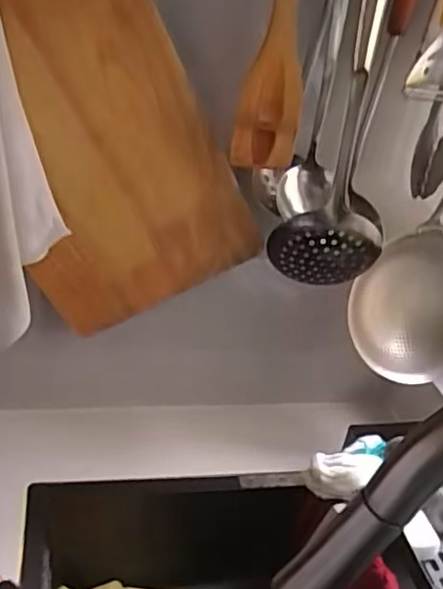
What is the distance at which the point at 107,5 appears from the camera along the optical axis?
53.7 cm

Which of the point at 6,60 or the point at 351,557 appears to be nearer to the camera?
the point at 351,557

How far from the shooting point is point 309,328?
914 millimetres

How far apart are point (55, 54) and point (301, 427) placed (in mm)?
533

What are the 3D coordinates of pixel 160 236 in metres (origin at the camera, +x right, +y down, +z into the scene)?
(-0.066, -0.060, 0.651)

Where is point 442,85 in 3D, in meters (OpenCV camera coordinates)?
(0.204, -0.190, 0.594)

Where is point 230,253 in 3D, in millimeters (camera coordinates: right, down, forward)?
(9, -43, 661)

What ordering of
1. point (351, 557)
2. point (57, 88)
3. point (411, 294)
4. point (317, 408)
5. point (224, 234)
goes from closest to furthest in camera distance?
point (351, 557) → point (57, 88) → point (224, 234) → point (411, 294) → point (317, 408)

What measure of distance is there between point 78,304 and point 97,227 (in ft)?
0.32

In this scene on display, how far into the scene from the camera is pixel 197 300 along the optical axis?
0.94m

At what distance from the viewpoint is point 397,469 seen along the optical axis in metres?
0.29

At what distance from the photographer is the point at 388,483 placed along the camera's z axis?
291 millimetres

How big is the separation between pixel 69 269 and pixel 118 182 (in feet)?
0.36

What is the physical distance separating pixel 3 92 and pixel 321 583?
462 mm

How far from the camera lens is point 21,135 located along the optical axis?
0.55 meters

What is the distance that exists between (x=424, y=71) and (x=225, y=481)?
0.48 metres

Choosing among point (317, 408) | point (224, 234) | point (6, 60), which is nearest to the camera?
point (6, 60)

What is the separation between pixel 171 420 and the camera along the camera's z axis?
79.1 cm

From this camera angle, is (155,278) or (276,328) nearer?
(155,278)

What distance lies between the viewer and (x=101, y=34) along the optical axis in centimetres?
54.7

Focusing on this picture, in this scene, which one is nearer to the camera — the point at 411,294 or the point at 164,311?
the point at 411,294

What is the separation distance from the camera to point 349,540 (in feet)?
0.99

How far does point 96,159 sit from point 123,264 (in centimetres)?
11.4
